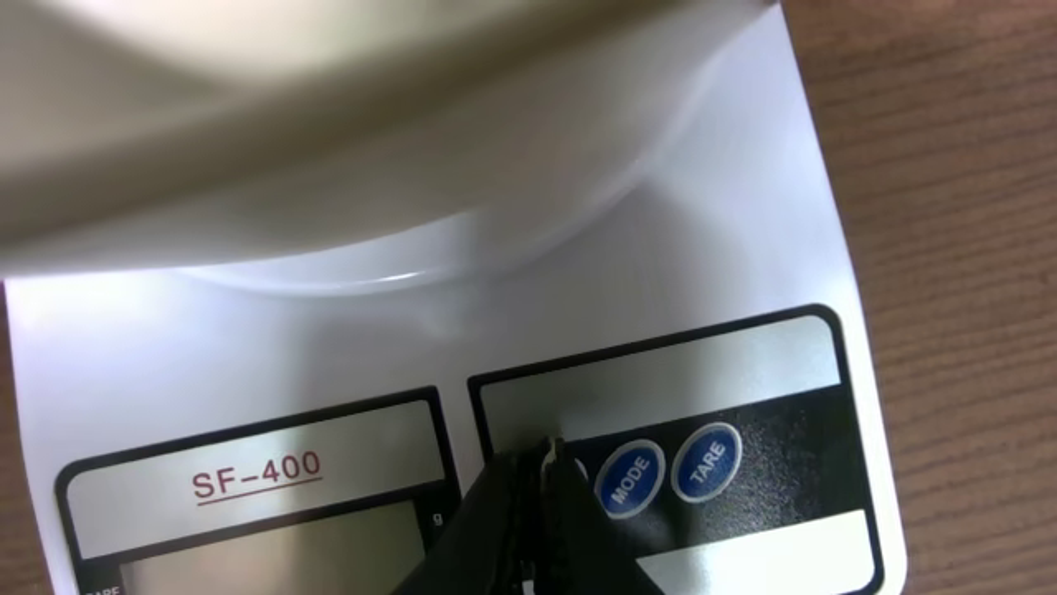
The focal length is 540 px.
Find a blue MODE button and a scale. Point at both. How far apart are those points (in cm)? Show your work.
Blue MODE button: pixel (630, 480), depth ≈ 9.5 cm
Scale: pixel (266, 430), depth ≈ 9.4 cm
Offset across the image ≈ 6.5 cm
Depth offset = 9.5 − 9.4 = 0.1 cm
Straight-line distance = √(offset across the image² + depth offset²) = √(6.5² + 0.1²) = 6.5 cm
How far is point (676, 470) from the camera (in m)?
0.096
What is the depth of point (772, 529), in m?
0.098
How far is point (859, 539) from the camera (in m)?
0.098
